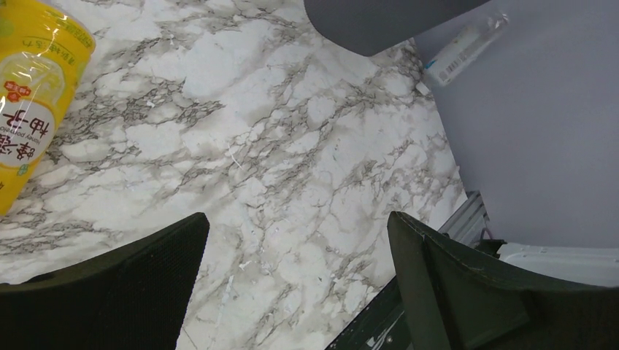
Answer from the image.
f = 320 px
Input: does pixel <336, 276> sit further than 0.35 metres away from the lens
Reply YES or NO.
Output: YES
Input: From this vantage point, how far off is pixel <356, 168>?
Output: Approximately 56.4 centimetres
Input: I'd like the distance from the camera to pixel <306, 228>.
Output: Approximately 47.6 centimetres
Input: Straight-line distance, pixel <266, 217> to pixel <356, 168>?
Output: Approximately 20.6 centimetres
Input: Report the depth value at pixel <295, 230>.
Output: Approximately 46.1 centimetres
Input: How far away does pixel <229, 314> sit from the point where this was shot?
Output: Approximately 38.3 centimetres
